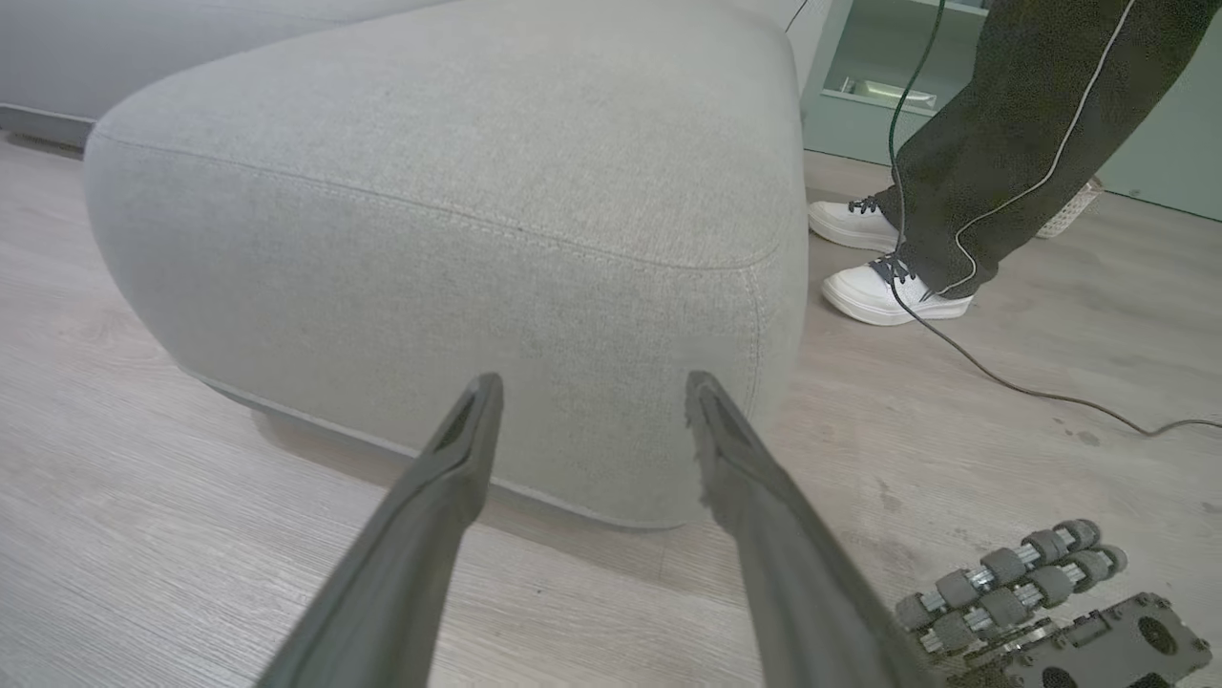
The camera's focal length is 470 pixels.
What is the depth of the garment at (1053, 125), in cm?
61.1
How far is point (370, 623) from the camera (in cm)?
6.0
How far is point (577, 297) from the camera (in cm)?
25.9
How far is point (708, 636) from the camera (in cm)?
41.8
